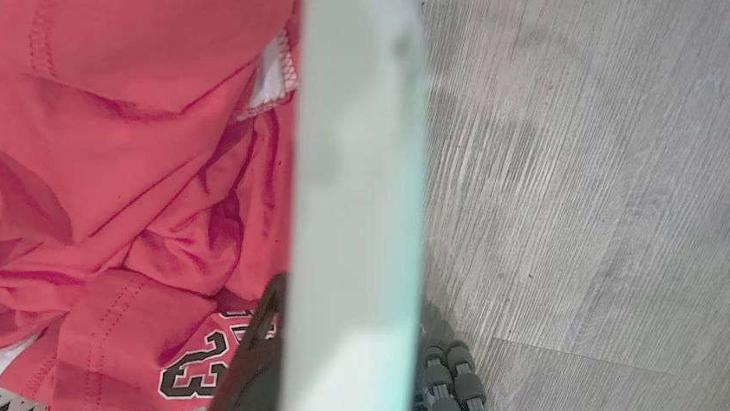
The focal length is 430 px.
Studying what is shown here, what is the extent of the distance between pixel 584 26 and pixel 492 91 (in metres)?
0.087

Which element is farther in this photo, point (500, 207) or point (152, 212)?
point (500, 207)

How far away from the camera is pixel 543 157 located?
399 millimetres

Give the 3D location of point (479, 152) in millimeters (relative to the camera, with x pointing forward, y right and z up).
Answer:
(396, 99, 47)

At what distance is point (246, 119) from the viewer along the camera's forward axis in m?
0.141

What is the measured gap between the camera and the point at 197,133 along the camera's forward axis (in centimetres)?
11.9

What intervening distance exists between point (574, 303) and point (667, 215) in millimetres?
110

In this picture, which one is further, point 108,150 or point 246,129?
point 246,129

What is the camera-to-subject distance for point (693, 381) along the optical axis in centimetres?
44.8

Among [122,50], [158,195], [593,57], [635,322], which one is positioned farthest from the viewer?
[635,322]

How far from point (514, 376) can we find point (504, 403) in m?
0.033

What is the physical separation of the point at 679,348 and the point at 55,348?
51.4 centimetres

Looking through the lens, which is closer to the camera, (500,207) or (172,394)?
(172,394)

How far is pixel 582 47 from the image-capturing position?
0.382m

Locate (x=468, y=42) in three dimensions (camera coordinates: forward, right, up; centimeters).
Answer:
(37.8, 8.5, 13.8)

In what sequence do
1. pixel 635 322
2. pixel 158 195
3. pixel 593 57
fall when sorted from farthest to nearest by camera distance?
pixel 635 322, pixel 593 57, pixel 158 195

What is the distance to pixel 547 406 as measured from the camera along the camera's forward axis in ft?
1.484

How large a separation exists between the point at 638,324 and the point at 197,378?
0.433m

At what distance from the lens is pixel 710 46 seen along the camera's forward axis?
1.267 ft

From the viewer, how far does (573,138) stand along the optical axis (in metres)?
0.396

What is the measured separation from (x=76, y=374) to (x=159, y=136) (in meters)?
0.090

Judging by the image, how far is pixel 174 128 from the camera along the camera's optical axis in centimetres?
11.7

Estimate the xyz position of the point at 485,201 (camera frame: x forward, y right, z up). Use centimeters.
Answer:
(40.5, 10.6, 0.3)
